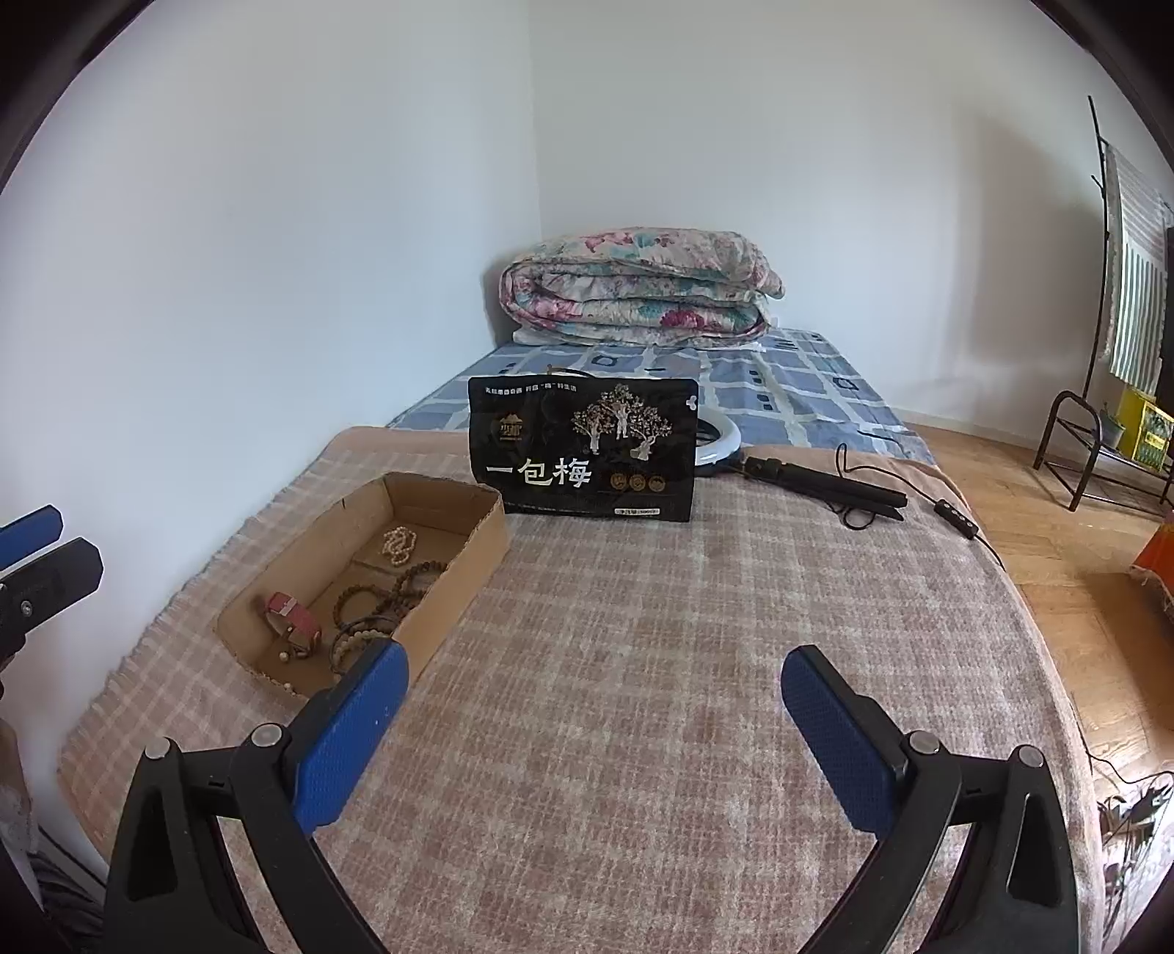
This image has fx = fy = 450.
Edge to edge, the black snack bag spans 144 millimetres.
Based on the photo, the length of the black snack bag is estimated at 234 millimetres.
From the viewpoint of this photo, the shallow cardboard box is 454 millimetres away.
